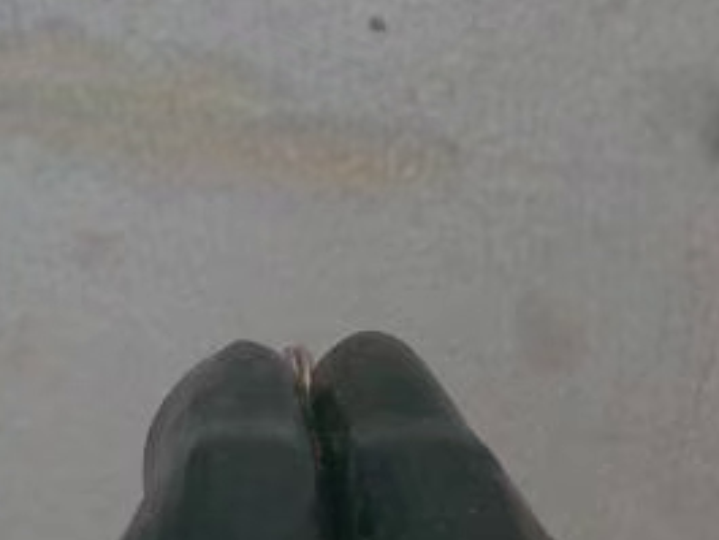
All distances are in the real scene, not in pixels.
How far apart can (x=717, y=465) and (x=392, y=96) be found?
0.400 feet

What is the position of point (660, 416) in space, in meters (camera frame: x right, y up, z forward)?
(0.072, -0.036, 0.278)

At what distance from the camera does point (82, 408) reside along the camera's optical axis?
0.299 meters

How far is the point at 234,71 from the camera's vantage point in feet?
0.841

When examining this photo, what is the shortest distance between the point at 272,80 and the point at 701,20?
0.301 feet

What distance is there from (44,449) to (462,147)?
147 mm

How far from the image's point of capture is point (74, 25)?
0.840ft

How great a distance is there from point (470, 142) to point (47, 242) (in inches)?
4.35

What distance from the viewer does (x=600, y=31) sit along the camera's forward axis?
245mm

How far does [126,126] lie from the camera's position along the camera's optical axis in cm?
26.5

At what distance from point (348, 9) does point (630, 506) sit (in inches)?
5.67

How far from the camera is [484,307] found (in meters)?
0.272

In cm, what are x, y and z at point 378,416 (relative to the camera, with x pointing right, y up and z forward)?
(0.1, -1.1, 8.1)

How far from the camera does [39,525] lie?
1.040ft

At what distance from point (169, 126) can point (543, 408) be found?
0.381 ft

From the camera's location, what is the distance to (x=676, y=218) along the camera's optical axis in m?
0.259

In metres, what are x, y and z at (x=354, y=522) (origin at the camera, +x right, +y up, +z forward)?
(0.000, -0.016, 0.072)

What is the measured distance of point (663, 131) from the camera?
0.825ft
